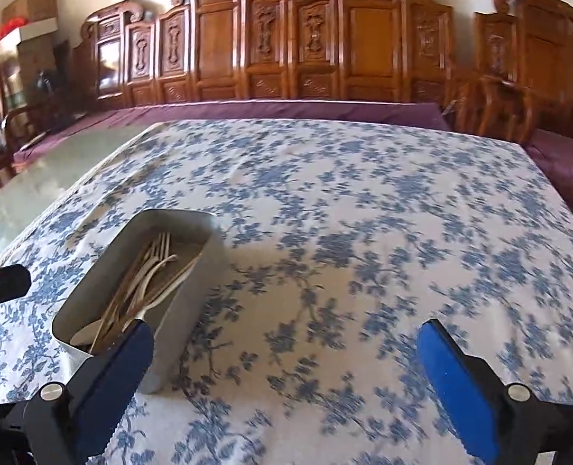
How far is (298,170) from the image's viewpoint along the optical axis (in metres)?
0.562

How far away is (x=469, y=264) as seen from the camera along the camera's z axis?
35.4 centimetres

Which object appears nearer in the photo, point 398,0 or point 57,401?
point 57,401

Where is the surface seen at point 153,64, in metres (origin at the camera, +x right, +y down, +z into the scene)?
(-0.703, -0.889, 1.451)

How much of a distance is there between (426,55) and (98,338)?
1.426 meters

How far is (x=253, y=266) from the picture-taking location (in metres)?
0.380

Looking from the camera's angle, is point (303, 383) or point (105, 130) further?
point (105, 130)

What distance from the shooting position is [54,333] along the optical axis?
0.796 feet

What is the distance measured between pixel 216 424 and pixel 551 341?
1.136ft

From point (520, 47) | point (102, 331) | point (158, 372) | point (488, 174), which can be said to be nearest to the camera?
point (158, 372)

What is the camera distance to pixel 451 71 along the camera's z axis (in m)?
1.105

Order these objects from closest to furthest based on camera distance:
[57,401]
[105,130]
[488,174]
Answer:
[57,401], [488,174], [105,130]

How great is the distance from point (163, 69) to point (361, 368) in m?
1.682

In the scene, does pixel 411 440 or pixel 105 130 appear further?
pixel 105 130

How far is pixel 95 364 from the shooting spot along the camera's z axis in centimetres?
8.0

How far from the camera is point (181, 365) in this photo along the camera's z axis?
27.7cm

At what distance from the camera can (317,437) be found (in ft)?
0.718

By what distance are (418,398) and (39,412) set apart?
270 millimetres

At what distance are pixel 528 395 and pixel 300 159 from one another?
1.850ft

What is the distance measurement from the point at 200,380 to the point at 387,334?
18.1 centimetres

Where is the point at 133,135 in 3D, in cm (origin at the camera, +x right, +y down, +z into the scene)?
(-42.6, -27.1, 81.2)

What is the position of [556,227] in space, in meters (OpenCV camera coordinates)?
(0.436, -0.009, 0.393)

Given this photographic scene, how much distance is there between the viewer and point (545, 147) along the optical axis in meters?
0.835
